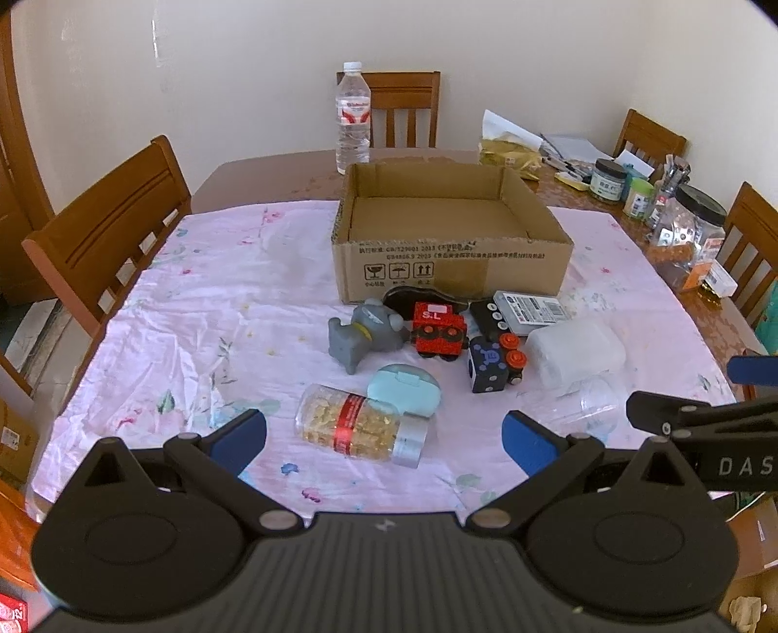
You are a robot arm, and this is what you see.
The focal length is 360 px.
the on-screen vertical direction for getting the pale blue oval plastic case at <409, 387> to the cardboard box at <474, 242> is up
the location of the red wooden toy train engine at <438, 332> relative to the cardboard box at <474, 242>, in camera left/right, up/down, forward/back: 38 mm left, 86 mm down and 14 mm back
